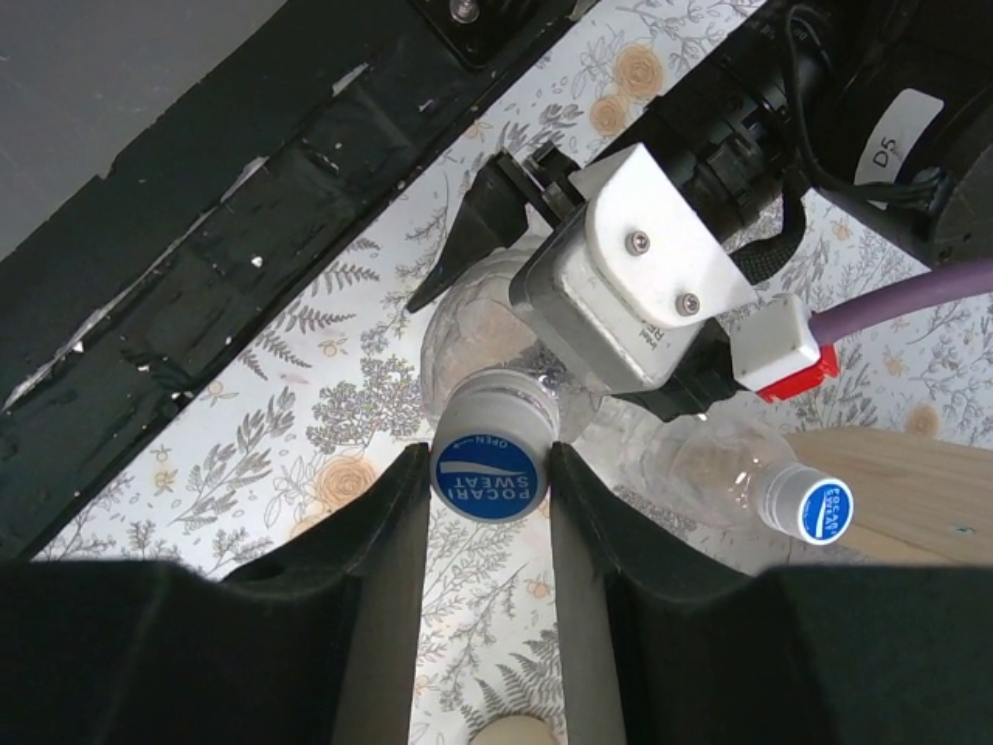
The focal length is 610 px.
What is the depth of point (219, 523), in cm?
38.4
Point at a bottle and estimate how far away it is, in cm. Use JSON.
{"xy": [722, 469], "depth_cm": 28.8}
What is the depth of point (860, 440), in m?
0.469
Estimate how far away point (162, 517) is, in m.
0.373
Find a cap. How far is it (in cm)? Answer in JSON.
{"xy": [804, 503], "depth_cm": 24.9}
